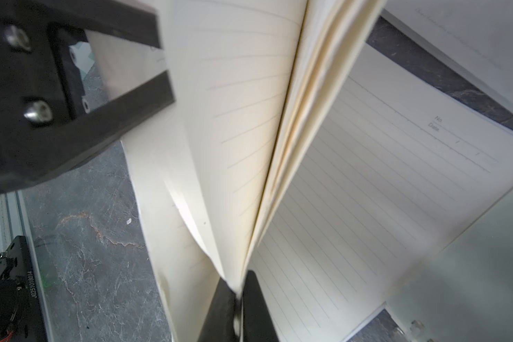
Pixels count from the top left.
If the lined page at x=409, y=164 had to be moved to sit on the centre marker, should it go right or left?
Left.
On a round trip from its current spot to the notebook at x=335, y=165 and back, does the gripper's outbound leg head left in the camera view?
No.
